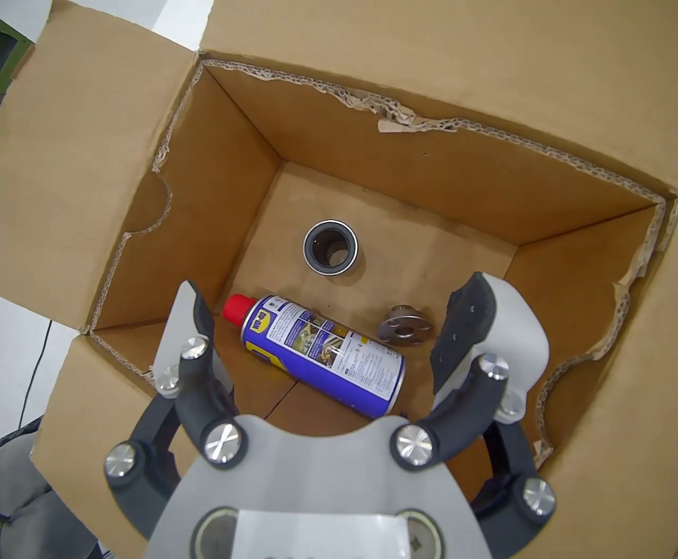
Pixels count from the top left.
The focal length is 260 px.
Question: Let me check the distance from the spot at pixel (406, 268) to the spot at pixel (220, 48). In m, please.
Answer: Looks like 0.246 m.

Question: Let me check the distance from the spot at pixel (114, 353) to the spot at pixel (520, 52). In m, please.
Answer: Looks like 0.312 m.

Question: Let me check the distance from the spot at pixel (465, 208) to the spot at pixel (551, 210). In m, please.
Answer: Looks like 0.070 m.

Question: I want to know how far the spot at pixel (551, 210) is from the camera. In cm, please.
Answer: 16.3 cm, roughly.

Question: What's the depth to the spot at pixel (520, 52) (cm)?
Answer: 11.0 cm from the camera.

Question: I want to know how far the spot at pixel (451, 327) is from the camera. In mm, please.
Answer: That's 94 mm.

